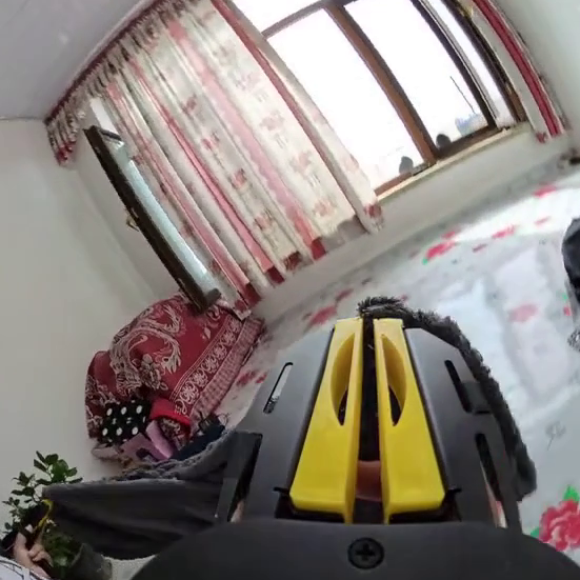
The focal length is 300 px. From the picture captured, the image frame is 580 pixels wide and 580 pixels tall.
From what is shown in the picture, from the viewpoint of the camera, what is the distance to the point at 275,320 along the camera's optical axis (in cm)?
240.0

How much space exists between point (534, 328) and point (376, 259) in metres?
1.50

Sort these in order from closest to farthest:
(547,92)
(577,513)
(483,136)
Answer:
(577,513), (547,92), (483,136)

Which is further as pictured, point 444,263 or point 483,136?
point 483,136

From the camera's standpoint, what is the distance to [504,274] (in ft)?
3.05

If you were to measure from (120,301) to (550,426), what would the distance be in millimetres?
2744

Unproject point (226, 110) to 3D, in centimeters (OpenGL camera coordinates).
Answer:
(-50.7, 129.9, -197.4)

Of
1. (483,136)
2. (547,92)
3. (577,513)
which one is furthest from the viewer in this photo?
(483,136)

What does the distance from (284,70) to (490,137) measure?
1.62 m

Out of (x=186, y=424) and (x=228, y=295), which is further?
(x=228, y=295)

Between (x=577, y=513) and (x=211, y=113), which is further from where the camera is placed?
(x=211, y=113)

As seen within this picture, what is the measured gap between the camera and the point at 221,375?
183.9cm

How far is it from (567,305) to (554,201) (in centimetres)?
106.4

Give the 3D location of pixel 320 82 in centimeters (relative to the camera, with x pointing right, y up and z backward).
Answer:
(15.7, 164.6, -206.1)

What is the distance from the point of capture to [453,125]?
6.626ft

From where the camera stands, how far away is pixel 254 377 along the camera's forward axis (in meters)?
1.69

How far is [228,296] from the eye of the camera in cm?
235.1

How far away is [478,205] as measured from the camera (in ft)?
6.03

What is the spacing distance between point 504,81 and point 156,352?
2.60 m

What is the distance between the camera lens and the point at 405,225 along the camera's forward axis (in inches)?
78.30

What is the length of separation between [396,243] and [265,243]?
0.95 m

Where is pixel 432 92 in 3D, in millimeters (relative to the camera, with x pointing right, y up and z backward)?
(1057, 1678, -1968)

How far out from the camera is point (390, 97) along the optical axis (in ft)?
6.60
